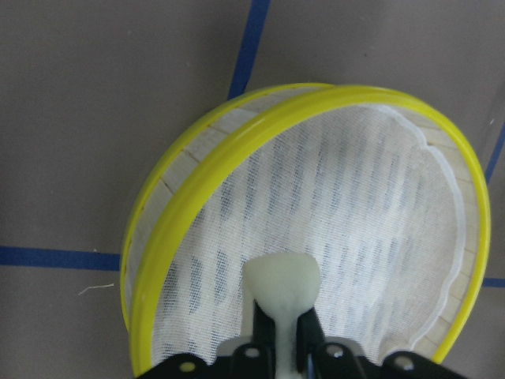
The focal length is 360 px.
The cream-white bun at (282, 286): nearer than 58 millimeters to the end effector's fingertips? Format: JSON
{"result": true}

